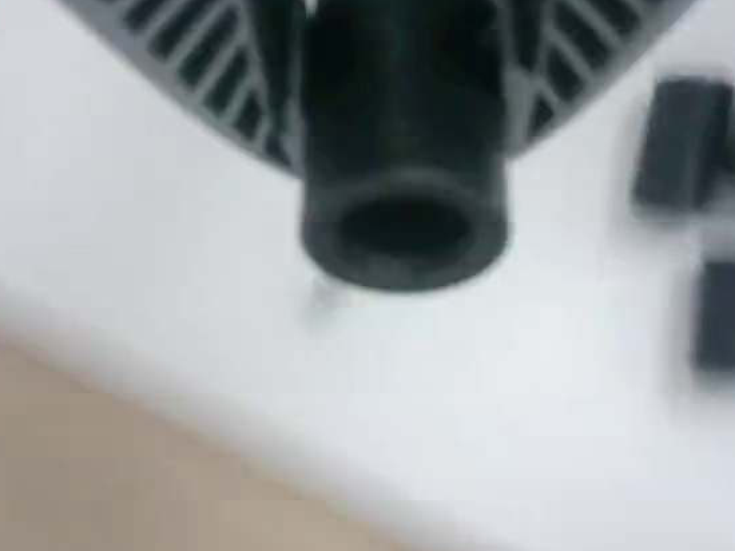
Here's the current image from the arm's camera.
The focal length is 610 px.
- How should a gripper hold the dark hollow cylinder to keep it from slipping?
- Firmly by its opposite sides
- Of pixel <384, 169> and pixel <487, 288>, which has the smaller depth? Answer in a sentence.
- Of the two, pixel <384, 169> and pixel <487, 288>, the one nearest the camera is pixel <384, 169>.
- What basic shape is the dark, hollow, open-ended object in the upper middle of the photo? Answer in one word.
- Cylinder
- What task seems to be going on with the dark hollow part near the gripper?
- Holding or positioning it
